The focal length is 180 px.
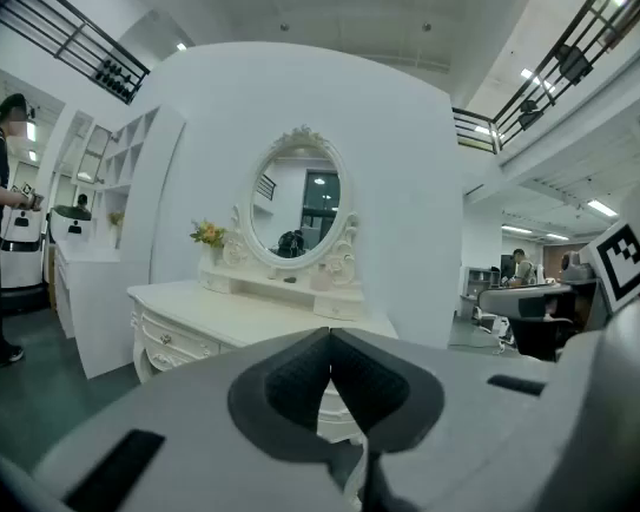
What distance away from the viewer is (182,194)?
96.5 centimetres

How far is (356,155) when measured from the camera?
759mm

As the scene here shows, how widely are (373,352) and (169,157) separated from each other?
164.4 cm

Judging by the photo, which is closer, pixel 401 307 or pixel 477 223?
pixel 401 307

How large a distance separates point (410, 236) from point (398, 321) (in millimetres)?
378

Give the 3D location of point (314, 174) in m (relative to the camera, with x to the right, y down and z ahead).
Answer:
(-0.030, -0.397, 0.807)

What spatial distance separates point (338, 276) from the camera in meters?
0.74

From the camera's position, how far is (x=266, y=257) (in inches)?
31.29

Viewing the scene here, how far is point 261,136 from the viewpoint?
33.73 inches

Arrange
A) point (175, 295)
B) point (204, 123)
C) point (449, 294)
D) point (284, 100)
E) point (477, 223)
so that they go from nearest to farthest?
1. point (175, 295)
2. point (449, 294)
3. point (284, 100)
4. point (204, 123)
5. point (477, 223)

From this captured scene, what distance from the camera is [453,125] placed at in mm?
672

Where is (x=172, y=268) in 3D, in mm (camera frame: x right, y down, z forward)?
(-955, 94, 971)

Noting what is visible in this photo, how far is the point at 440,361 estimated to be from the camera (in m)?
0.06

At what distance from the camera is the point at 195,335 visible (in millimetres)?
417

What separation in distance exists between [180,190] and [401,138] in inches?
53.76

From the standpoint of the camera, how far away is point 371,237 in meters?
0.75

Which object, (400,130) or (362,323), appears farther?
(400,130)

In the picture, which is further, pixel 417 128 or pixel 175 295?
pixel 417 128

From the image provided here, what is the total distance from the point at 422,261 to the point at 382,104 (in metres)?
0.84

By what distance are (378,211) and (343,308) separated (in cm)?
43.9

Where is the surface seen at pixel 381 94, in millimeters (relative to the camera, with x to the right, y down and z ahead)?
(338, -888, 732)

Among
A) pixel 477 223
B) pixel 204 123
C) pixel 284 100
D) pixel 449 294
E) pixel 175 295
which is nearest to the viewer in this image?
pixel 175 295

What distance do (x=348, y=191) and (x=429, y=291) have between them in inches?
22.47
